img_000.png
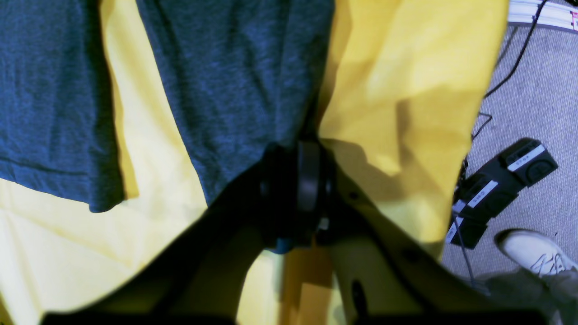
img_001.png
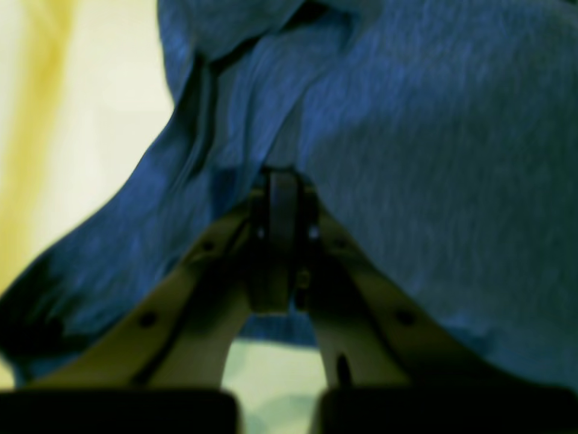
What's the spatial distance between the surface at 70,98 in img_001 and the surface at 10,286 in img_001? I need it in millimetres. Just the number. 87
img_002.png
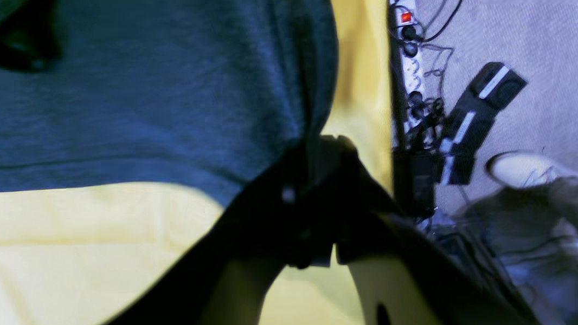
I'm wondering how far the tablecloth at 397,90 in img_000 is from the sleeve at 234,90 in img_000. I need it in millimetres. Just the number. 73
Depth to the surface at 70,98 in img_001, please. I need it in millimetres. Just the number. 141
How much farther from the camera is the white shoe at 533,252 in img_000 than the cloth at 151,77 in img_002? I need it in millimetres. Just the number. 516
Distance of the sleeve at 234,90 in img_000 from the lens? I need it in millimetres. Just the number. 120
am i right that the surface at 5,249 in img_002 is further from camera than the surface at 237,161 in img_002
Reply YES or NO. YES.
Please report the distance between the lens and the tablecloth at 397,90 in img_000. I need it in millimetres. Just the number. 96
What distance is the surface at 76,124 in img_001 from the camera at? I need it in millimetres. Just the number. 142
